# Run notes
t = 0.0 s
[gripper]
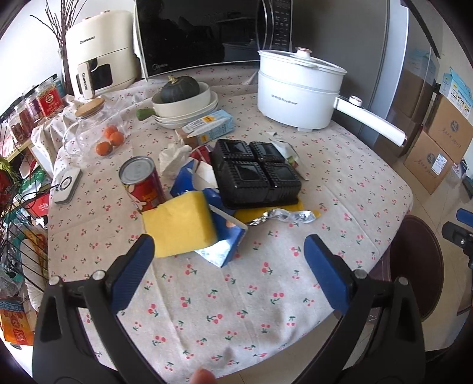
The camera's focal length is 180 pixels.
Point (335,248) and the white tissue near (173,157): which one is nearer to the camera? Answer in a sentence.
I'd say point (335,248).
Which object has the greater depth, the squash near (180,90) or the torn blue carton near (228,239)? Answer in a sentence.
My answer is the squash.
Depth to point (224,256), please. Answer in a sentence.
It's 7.6 inches away.
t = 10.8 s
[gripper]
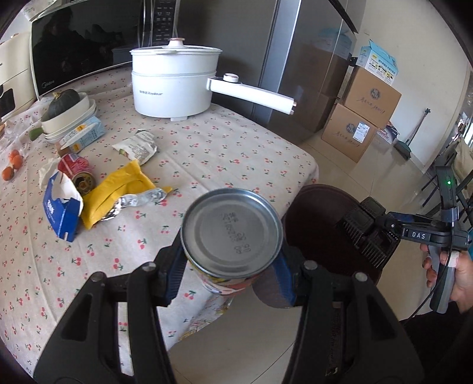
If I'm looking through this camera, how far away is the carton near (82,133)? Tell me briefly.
Maybe 10.8 inches.
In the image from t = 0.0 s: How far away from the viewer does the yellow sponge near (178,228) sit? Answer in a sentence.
It's roughly 7.3 inches from the lens.
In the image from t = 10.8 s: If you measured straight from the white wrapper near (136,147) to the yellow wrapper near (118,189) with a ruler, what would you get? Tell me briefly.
Close to 4.3 inches.
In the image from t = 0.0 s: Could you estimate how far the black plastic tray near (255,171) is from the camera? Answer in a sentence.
I'd estimate 8.7 inches.
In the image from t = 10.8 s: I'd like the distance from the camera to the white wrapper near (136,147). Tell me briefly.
Maybe 11.4 inches.
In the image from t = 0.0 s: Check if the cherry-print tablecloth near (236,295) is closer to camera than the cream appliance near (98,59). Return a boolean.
True
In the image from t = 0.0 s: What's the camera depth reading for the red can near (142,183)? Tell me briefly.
About 7.9 inches from the camera.
